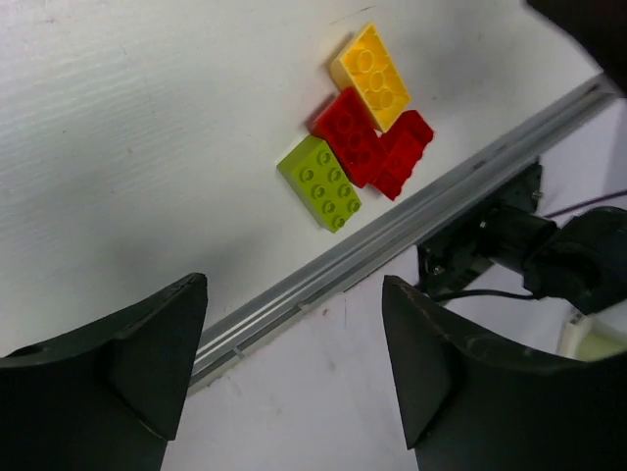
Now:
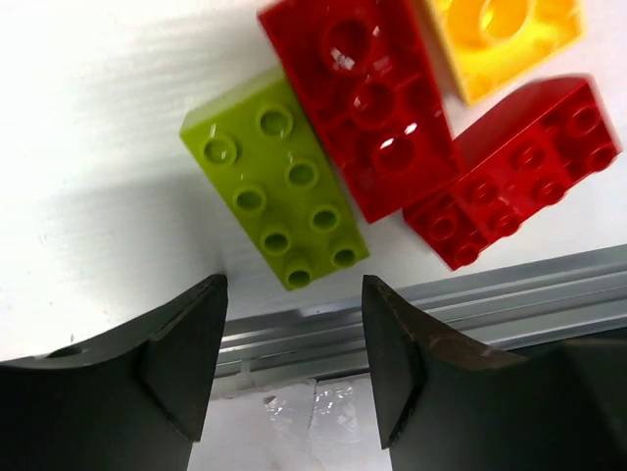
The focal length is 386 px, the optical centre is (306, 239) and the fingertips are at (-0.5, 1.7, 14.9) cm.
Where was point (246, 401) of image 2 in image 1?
[307, 321]
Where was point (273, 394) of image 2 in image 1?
[326, 308]
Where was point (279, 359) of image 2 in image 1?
[325, 285]
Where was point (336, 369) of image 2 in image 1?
[365, 273]
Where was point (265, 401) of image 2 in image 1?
[322, 313]
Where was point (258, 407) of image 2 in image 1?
[317, 320]
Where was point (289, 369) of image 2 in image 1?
[335, 288]
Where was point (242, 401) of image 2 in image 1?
[304, 323]
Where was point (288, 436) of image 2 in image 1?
[338, 334]
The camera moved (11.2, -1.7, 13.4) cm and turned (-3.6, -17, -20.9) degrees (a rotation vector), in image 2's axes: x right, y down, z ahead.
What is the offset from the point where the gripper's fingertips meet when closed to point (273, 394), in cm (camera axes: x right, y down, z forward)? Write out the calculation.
In image 1: (326, 308)
Lens distortion: small
With the camera's turn undone = (326, 308) rotated by (3.6, 17, 20.9) degrees = (419, 311)
Parallax in x = 419 - 273 = 146 px
Pixels from centre = 419 - 306 = 113 px
Depth = (focal length · move right - pixels from centre · move ahead) / parallax = (386 · 11.2 - 113 · 13.4) / 146 = (4323.2 - 1514.2) / 146 = 2809 / 146 = 19.2 cm
Right of the camera = (x - centre x) · depth / focal length = (273 - 306) · 19.2 / 386 = -1.6 cm
Down from the camera = (y - centre y) · depth / focal length = (394 - 239) · 19.2 / 386 = 7.7 cm
From the fingertips = (right, down, depth) - fingertips = (-1.6, 7.7, 19.2) - (-0.5, 1.7, 14.9) = (-1.1, 6.0, 4.3) cm
Would closing now pinch that exact spot? no
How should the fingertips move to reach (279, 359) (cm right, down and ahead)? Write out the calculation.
In image 1: (325, 285)
Lens distortion: small
With the camera's turn undone = (325, 285) rotated by (3.6, 17, 20.9) degrees = (427, 288)
Parallax in x = 427 - 279 = 148 px
Pixels from centre = 427 - 306 = 121 px
Depth = (focal length · move right - pixels from centre · move ahead) / parallax = (386 · 11.2 - 121 · 13.4) / 148 = (4323.2 - 1621.4) / 148 = 2701.8 / 148 = 18.3 cm
Right of the camera = (x - centre x) · depth / focal length = (279 - 306) · 18.3 / 386 = -1.3 cm
Down from the camera = (y - centre y) · depth / focal length = (359 - 239) · 18.3 / 386 = 5.7 cm
From the fingertips = (right, down, depth) - fingertips = (-1.3, 5.7, 18.3) - (-0.5, 1.7, 14.9) = (-0.8, 4.0, 3.4) cm
Would closing now pinch that exact spot? no
